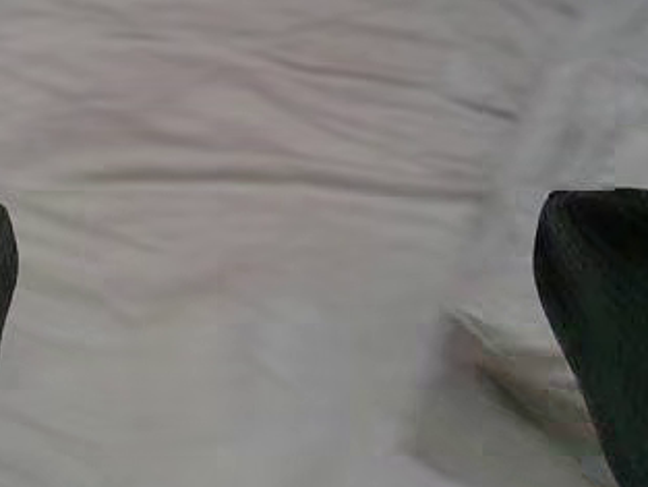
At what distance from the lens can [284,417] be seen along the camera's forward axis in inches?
16.08

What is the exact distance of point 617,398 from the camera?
0.296 ft

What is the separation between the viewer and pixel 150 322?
1.426 feet

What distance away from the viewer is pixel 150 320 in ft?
1.430

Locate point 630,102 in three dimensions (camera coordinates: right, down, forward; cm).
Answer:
(18.8, -8.9, 53.6)

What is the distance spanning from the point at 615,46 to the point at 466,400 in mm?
285

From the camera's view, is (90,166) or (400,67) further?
(400,67)

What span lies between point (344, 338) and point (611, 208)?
0.354 m

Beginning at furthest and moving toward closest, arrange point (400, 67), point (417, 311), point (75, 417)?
point (400, 67) → point (417, 311) → point (75, 417)

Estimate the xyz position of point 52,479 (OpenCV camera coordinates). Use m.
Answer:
(-0.120, 0.104, 0.369)

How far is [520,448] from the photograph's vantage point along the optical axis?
41.7 centimetres

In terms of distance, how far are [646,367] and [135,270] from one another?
1.305 ft

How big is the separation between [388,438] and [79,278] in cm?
18.1

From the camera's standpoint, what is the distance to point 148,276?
456mm

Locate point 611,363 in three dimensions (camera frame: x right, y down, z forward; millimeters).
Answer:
(29, 12, 91)

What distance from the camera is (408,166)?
21.41 inches

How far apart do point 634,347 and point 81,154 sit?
47.5 cm

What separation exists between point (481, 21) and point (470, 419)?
364mm

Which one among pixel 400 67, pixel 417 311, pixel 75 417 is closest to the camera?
pixel 75 417

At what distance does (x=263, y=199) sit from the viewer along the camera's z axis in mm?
509

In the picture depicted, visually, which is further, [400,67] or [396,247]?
[400,67]

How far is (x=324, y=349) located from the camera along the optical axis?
437mm

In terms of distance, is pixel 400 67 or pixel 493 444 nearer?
pixel 493 444
